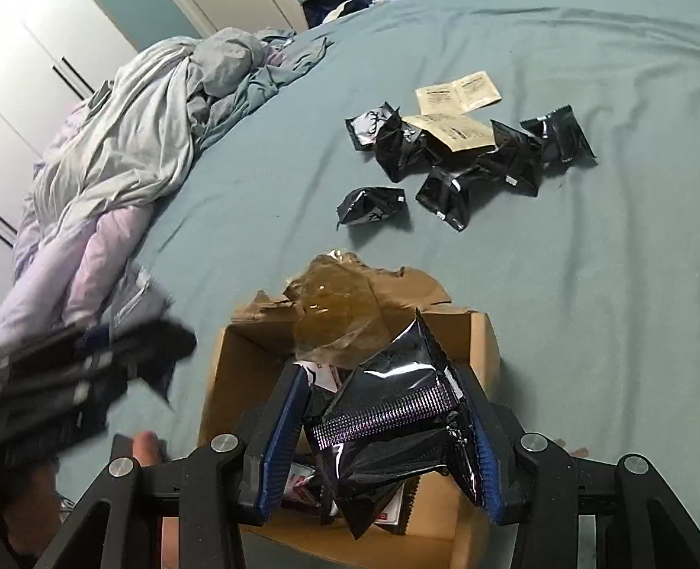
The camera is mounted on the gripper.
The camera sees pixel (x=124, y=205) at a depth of 597mm.
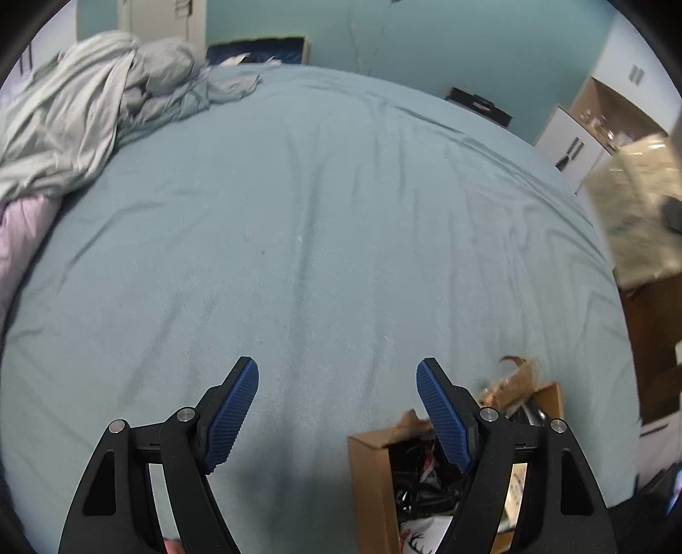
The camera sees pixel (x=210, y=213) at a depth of 268mm.
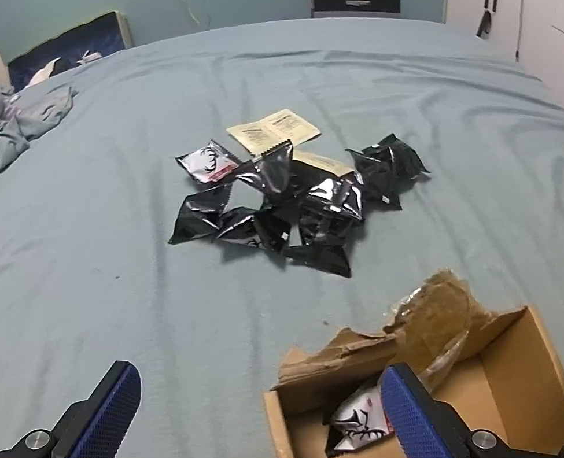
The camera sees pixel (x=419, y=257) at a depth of 306mm.
